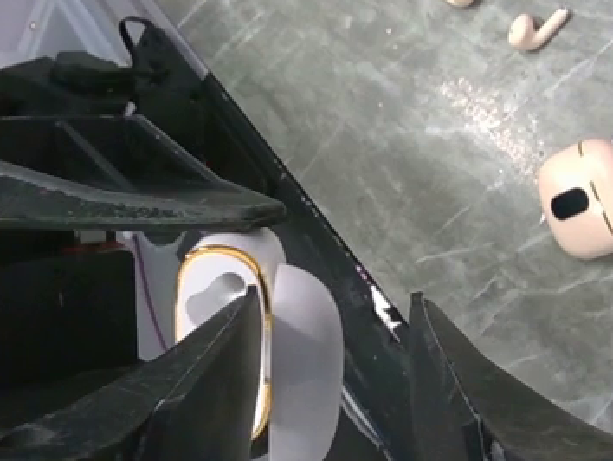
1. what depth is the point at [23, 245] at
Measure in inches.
roughly 8.4 in
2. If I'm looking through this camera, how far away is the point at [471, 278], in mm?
roughly 373 mm
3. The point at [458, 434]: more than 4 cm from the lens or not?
yes
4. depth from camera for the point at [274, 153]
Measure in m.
roughly 0.482 m
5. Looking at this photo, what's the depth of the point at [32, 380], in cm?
roughly 21.6 cm
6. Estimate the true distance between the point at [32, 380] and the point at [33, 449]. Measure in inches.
roughly 6.1 in
